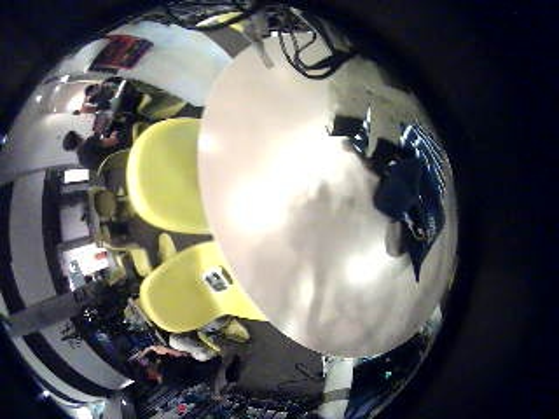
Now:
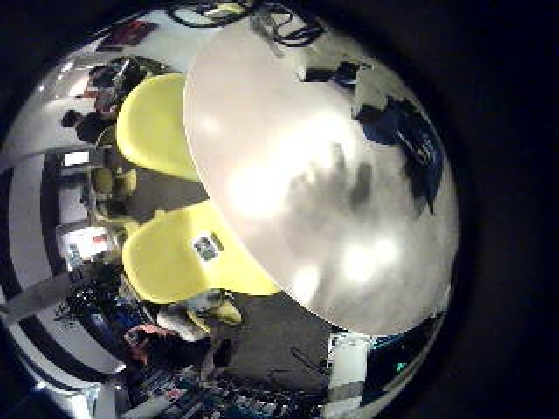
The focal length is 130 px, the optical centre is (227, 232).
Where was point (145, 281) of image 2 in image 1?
[162, 315]
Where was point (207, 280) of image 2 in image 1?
[218, 309]
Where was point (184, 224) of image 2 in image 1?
[195, 261]
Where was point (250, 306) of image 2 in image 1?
[257, 324]
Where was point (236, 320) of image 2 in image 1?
[244, 337]
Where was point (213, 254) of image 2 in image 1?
[223, 286]
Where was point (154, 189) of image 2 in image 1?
hidden
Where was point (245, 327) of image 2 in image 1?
[253, 344]
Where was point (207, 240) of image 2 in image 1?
[217, 275]
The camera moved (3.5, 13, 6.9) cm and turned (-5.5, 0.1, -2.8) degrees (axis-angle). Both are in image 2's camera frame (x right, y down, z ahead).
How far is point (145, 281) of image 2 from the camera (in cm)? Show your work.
Match in image 1: (162, 315)
Lens distortion: too large to triangulate
Estimated depth ≈ 53.2 cm
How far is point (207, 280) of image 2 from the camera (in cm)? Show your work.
Match in image 1: (218, 309)
Lens distortion: too large to triangulate
Estimated depth ≈ 74.0 cm
